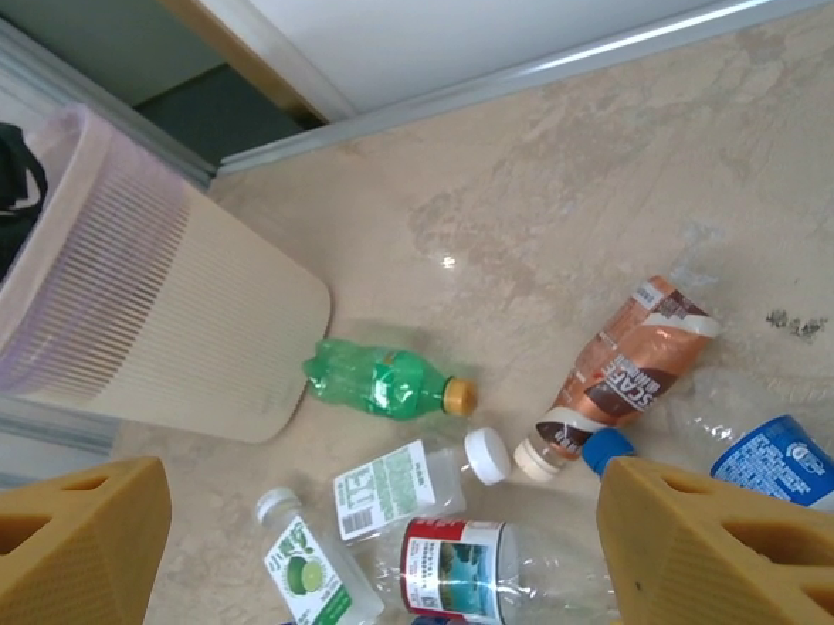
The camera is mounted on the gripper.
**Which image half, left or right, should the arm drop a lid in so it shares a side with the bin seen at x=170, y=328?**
Left.

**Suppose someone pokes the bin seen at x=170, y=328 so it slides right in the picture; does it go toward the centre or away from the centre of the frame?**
Toward the centre.

